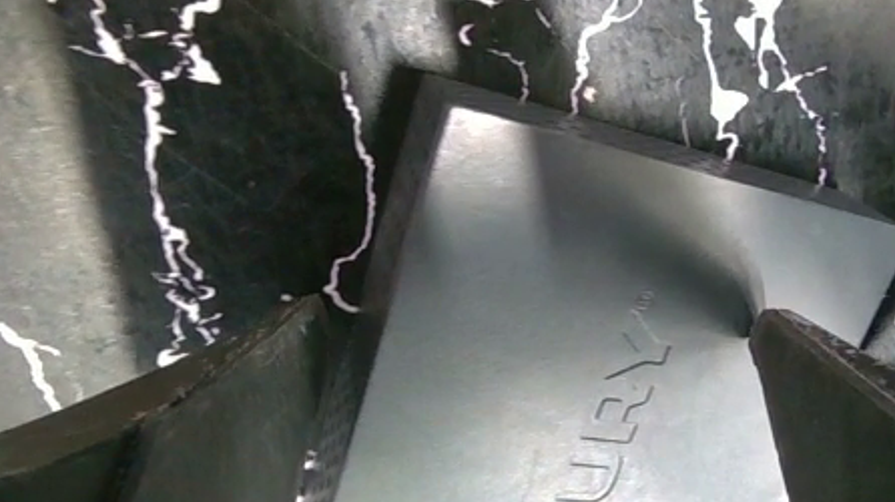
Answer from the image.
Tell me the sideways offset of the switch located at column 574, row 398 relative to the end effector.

To line the gripper up with the switch located at column 574, row 398, it needs to move 0.005 metres to the right.

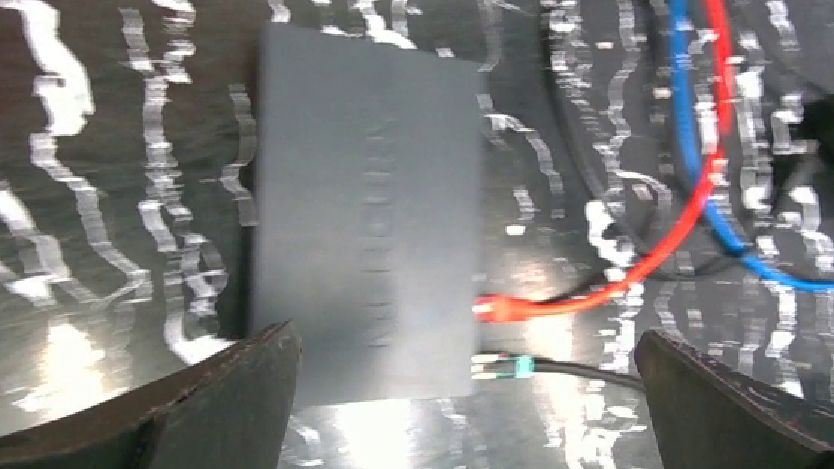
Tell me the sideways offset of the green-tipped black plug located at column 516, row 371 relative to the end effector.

To line the gripper up with the green-tipped black plug located at column 516, row 371, it needs to move 0.020 metres to the right.

